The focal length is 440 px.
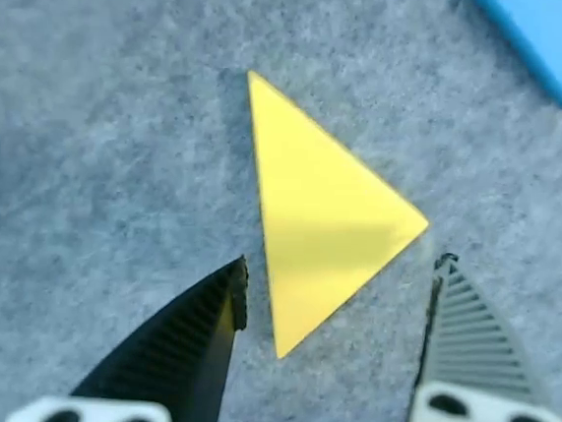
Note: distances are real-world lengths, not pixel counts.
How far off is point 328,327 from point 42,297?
0.09 metres

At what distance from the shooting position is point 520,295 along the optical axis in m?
0.16

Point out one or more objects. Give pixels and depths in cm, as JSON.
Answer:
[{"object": "yellow triangle", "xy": [323, 214], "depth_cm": 12.7}]

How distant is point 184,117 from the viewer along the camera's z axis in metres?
0.12

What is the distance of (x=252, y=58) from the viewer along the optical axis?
0.359ft

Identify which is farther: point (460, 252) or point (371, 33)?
point (460, 252)

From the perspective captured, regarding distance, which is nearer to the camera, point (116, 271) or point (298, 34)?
point (298, 34)

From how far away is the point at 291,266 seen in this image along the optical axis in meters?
0.13

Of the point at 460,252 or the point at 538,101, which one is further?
the point at 460,252

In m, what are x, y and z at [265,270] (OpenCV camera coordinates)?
(-0.005, 0.019, 0.141)

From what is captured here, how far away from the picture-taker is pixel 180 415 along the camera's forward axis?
0.256ft

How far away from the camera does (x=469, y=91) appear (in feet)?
0.39

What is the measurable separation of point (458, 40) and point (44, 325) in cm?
14.7

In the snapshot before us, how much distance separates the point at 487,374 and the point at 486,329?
0.54 inches

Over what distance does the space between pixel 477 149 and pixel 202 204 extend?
80 millimetres

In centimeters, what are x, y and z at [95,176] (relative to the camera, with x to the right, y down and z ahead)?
(-5.0, -0.9, 12.0)

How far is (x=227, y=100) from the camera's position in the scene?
114 mm

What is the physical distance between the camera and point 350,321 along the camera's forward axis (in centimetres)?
15.5
